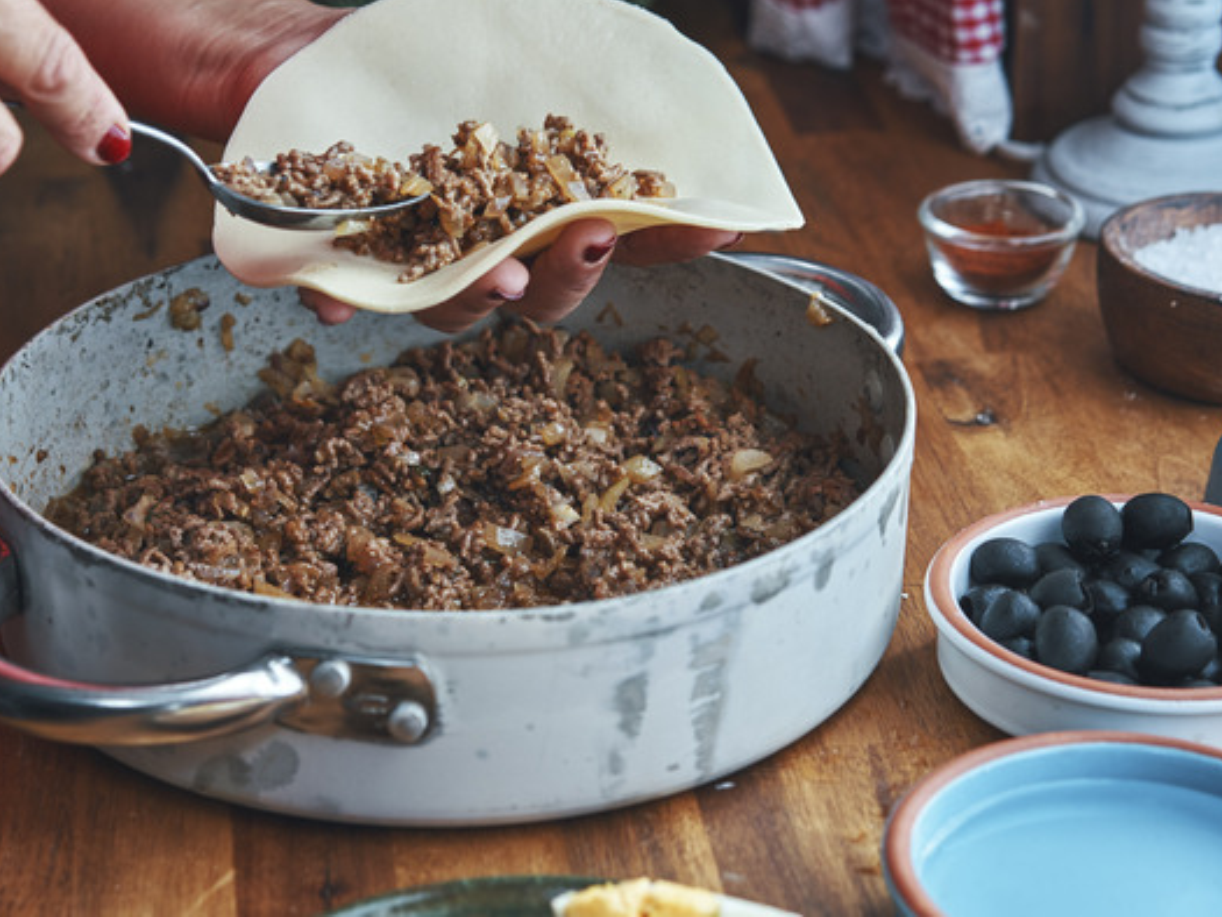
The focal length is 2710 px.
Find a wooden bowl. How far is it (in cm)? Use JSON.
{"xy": [1174, 308], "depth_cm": 96.1}
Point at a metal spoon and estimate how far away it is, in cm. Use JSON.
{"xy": [266, 208], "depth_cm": 84.5}
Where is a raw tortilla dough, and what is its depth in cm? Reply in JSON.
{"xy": [508, 89], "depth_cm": 92.4}
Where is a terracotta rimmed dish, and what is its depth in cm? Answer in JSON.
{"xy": [1148, 706], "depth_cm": 74.9}
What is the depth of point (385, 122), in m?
0.928
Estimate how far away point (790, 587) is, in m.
0.741
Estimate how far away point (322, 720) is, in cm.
72.7
